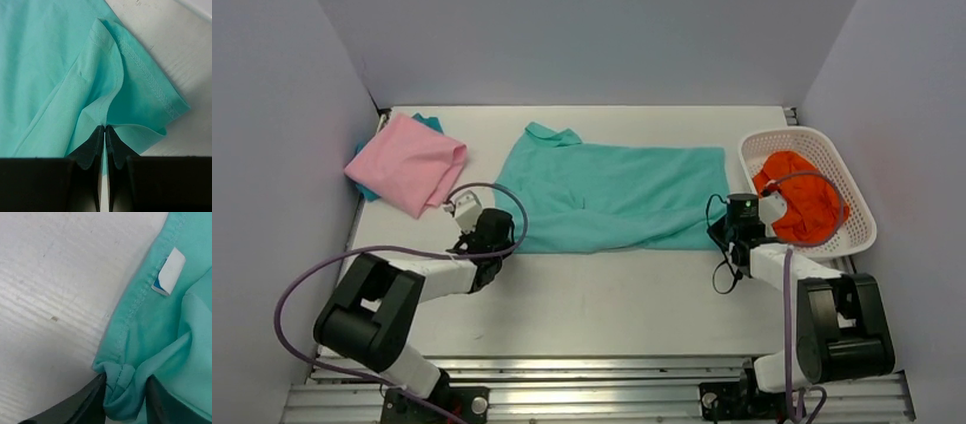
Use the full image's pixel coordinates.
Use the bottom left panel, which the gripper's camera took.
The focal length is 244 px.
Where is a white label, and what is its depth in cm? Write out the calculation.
Position in the image: (168, 272)
Edges: (159, 293), (181, 253)
Span in the image = sqrt((181 - 159)^2 + (293 - 253)^2) = 46 px
Real span: about 3.1 cm
Distance = focal length * real span / span in the image = 244 * 3.1 / 46 = 16.4 cm
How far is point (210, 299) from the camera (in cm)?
16.5
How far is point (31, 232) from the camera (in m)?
0.137
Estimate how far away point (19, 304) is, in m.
0.136
